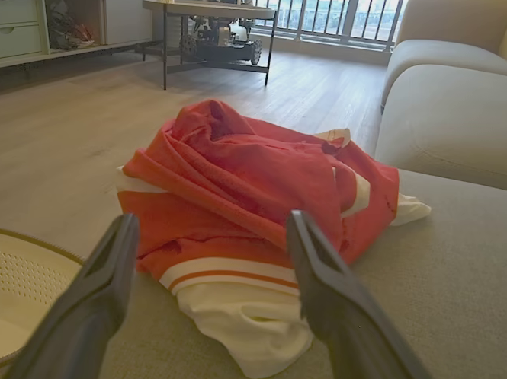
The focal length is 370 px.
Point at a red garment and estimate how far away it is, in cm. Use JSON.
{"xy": [228, 169], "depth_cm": 25.9}
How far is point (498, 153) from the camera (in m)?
0.65
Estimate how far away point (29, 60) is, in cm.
191.6
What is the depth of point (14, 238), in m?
0.67
